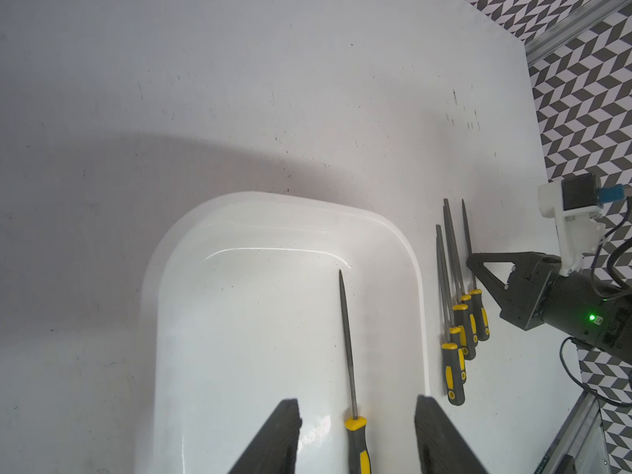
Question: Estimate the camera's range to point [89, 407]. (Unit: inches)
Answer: 6.0

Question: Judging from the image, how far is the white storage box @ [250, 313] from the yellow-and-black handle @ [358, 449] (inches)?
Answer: 5.6

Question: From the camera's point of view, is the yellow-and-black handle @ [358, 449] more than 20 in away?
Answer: no

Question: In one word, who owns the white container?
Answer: Unknown

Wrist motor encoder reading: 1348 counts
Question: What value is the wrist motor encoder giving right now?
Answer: The wrist motor encoder reads 1348 counts.

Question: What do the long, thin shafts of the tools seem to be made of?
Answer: They seem to be made of metal.

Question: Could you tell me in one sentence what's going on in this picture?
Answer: A white bin with a slim pointed tool in it sits on a pale surface, with several similar tools lined up to its right beside another robot gripper.

